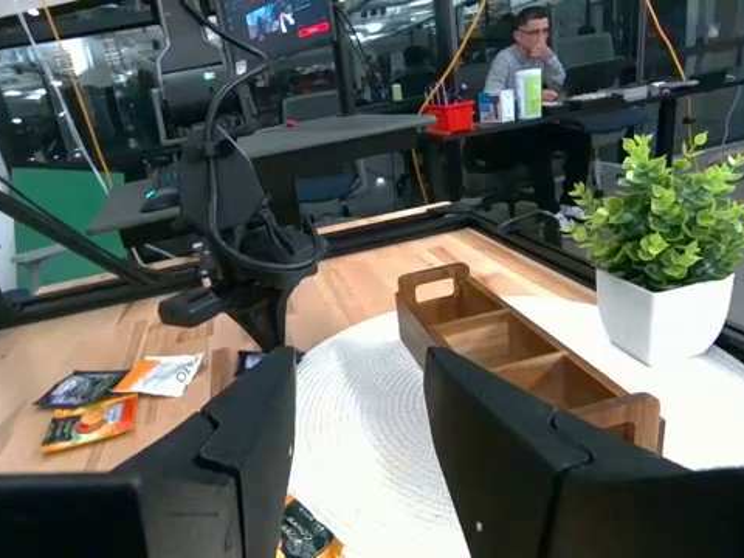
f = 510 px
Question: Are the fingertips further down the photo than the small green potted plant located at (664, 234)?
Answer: Yes

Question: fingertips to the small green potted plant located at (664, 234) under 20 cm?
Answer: No

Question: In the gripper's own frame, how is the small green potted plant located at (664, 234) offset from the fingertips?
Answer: 22.9 cm right, then 3.9 cm down, then 24.7 cm forward

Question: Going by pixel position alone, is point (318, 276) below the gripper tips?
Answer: No

